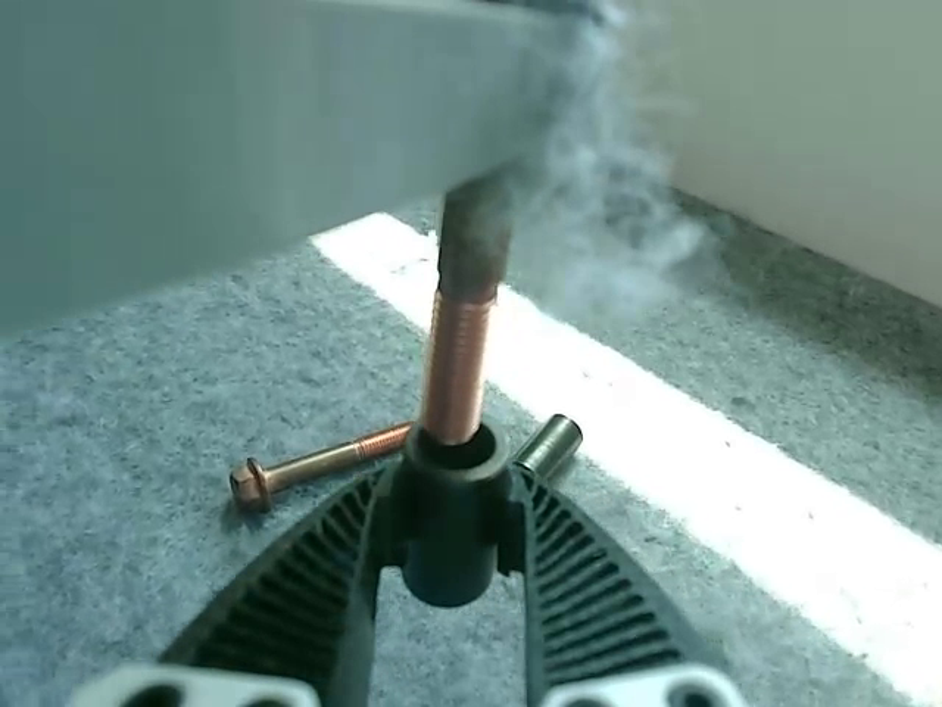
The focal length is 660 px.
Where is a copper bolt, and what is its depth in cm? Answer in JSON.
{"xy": [253, 485], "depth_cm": 23.6}
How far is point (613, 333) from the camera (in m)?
0.35
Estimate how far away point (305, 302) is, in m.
0.34
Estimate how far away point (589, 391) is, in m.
0.31
